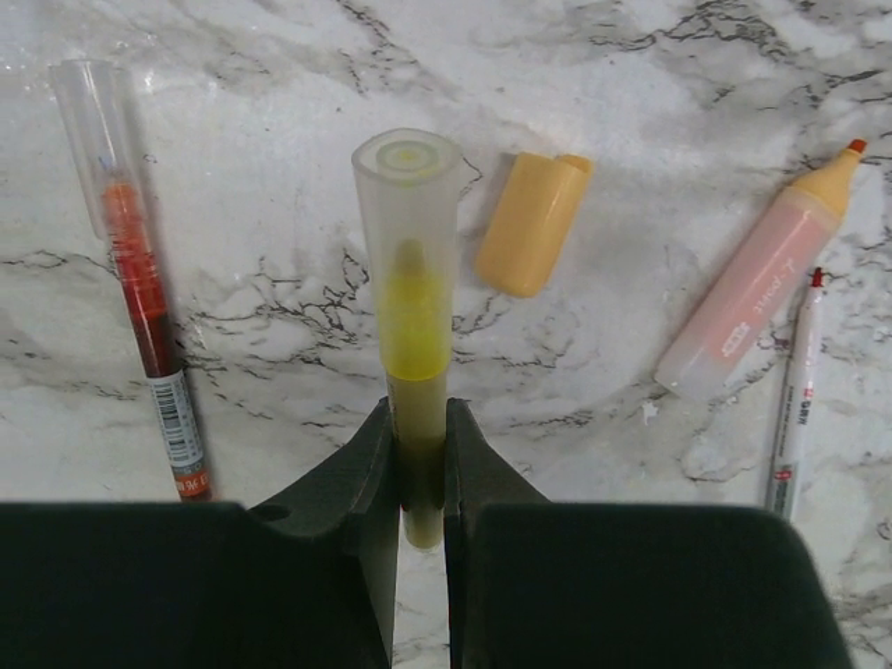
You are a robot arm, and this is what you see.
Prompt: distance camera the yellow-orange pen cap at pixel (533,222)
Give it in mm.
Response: 157

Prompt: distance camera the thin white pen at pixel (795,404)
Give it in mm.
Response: 214

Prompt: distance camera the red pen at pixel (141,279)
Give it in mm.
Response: 151

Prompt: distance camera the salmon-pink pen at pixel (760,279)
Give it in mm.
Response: 182

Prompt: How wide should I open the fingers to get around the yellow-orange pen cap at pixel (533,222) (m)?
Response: 0.02

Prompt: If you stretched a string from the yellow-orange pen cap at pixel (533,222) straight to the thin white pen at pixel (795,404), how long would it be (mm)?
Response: 139

